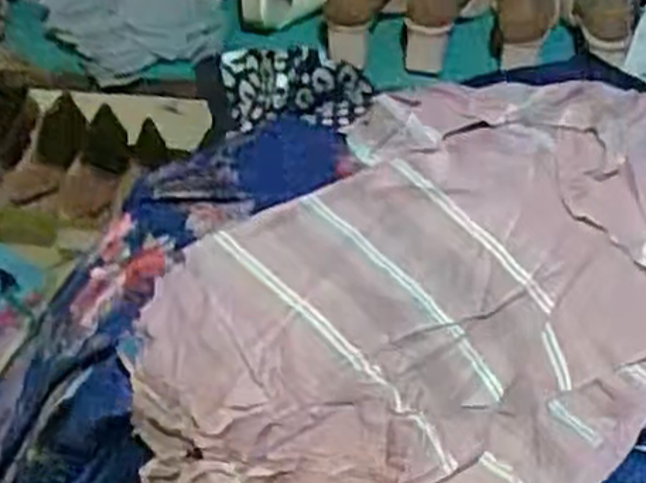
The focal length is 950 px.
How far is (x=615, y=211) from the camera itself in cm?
80.5

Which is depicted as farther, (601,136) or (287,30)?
(287,30)

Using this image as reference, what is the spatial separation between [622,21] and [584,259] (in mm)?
463

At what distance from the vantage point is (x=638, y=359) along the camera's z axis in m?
0.776

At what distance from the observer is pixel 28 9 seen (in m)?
1.287

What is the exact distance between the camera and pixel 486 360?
29.96 inches

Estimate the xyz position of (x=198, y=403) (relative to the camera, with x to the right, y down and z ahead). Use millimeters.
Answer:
(-100, 132, 782)

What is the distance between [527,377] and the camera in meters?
0.761

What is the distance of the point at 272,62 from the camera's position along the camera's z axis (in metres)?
1.194

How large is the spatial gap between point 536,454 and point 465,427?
2.42 inches

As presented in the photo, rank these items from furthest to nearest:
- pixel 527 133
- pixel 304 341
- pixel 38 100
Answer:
pixel 38 100 > pixel 527 133 > pixel 304 341

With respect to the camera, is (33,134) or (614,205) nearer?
(614,205)

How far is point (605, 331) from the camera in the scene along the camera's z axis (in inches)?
30.59

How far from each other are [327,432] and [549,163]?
314 millimetres

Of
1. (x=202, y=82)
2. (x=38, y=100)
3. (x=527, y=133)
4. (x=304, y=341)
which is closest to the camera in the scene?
(x=304, y=341)

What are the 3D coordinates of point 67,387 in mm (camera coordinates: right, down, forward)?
(-230, 134, 889)

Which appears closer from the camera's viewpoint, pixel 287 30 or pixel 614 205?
pixel 614 205

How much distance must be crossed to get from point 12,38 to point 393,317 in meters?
0.719

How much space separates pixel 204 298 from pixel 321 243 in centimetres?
11.3

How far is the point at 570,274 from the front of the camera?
785 millimetres

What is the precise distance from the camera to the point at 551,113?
899 mm

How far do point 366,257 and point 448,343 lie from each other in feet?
0.363

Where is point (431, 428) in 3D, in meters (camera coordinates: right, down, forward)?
(0.086, 0.148, 0.740)
